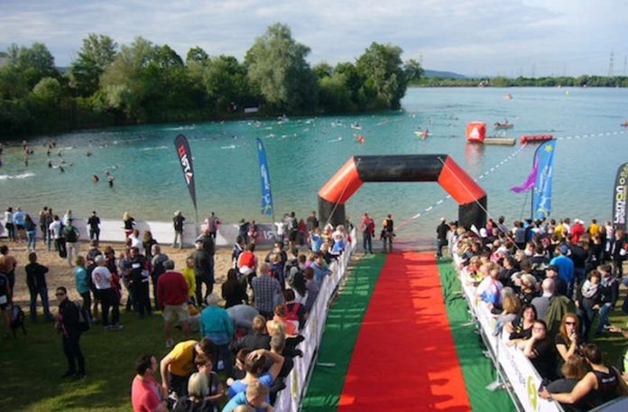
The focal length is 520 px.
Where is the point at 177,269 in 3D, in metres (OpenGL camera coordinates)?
(-3.66, -1.70, -13.88)

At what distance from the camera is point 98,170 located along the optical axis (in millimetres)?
38094

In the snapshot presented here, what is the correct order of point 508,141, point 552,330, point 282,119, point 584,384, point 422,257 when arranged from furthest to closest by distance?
point 282,119 → point 508,141 → point 422,257 → point 552,330 → point 584,384

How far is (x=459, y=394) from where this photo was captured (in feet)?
23.0

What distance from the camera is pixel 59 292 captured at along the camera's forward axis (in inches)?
283

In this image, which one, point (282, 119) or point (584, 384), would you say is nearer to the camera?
point (584, 384)

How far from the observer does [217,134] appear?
59.9m

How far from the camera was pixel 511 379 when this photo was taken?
6.71 meters

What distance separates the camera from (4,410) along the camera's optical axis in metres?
6.80

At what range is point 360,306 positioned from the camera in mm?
10484

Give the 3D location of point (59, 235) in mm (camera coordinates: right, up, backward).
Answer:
(-7509, -864, -15258)

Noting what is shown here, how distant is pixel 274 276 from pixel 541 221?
798 cm

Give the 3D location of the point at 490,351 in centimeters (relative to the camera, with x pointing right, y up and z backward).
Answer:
(269, -222, -789)

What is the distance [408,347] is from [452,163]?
24.0 feet

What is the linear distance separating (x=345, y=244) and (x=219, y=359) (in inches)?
253

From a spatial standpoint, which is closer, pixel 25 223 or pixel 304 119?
pixel 25 223

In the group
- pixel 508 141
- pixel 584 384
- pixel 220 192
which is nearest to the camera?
pixel 584 384

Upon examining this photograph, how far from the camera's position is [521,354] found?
20.0 feet

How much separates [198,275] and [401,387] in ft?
16.1

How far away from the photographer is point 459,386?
23.7ft

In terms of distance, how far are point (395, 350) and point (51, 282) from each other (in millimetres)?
9188

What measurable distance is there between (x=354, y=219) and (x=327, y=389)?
50.4 feet

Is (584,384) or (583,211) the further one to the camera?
(583,211)
